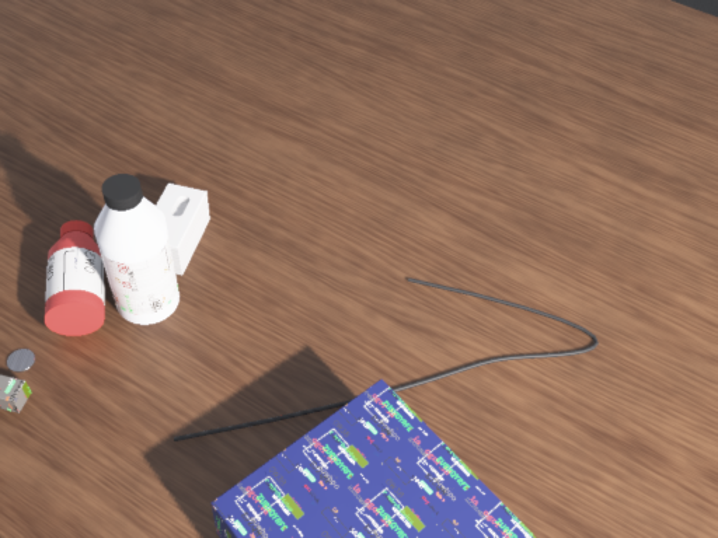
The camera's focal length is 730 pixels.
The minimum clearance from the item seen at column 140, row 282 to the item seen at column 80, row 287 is 0.7 cm.
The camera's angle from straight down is 39 degrees.
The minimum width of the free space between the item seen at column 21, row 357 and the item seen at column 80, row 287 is 2.5 cm.
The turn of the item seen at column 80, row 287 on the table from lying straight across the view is 78 degrees.
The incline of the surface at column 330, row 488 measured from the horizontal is 0 degrees.
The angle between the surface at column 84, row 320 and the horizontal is 90 degrees.
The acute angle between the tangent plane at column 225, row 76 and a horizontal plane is 0 degrees.
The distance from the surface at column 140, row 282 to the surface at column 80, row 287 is 5.7 cm.
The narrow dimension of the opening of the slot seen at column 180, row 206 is 1.3 cm.
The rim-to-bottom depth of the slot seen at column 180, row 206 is 0.9 cm.
